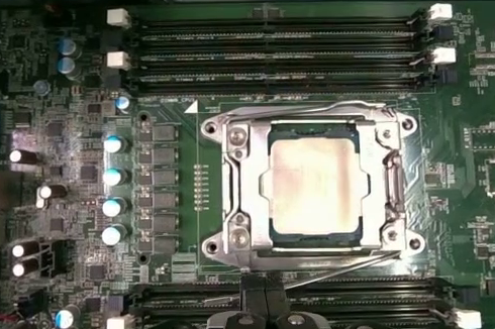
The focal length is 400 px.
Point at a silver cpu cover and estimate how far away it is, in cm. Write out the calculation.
Location: (314, 198)
Opposite edges: (222, 190), (402, 181)
Span in the image = sqrt((402 - 222)**2 + (190 - 181)**2) = 180 px
Actual span ~ 8.2 cm
Depth = focal length * actual span / span in the image = 400 * 8.2 / 180 = 18.2 cm
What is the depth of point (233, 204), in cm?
18.3
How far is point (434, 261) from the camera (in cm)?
18.5
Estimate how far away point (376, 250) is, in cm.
18.1
